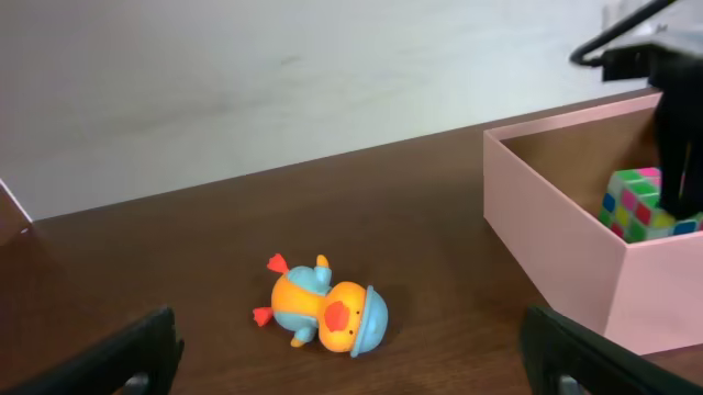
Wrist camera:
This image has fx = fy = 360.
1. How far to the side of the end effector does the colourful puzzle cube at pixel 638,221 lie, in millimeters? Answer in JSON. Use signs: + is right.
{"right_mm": 228}
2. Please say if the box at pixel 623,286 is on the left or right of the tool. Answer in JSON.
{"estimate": "right"}
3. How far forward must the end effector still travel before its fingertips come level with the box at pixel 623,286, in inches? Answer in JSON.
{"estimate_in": 3.4}
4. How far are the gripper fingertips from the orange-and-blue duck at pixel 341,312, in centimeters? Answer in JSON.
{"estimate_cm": 18.2}
